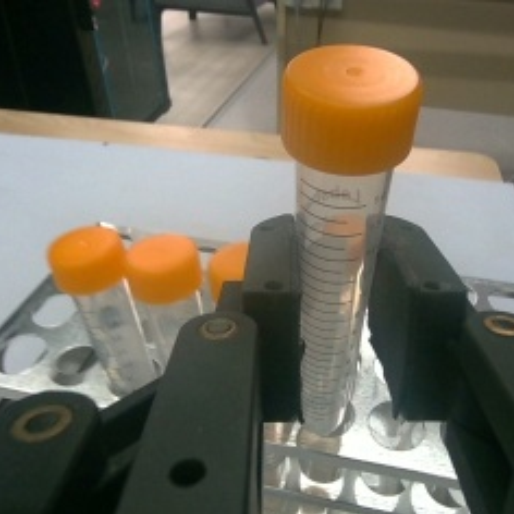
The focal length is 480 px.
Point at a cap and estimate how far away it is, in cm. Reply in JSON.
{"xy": [88, 251], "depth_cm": 13.3}
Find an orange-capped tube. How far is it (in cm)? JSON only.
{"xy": [349, 83], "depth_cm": 6.7}
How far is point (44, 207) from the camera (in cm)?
38.7
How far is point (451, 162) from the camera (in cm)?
50.5
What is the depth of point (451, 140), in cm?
209.4
